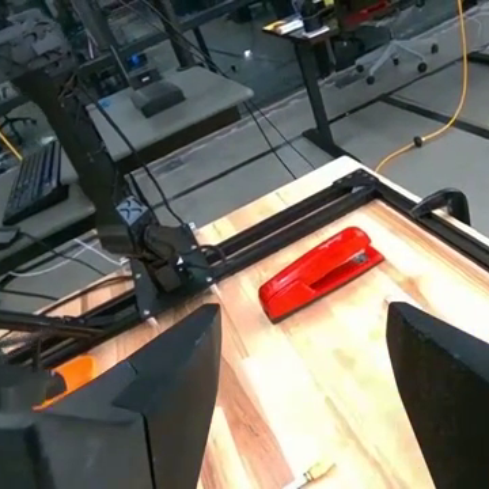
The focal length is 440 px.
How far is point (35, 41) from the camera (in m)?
0.465
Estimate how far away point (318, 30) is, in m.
2.159
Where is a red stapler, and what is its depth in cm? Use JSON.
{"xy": [342, 258], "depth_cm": 58.7}
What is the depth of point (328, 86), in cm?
368.5
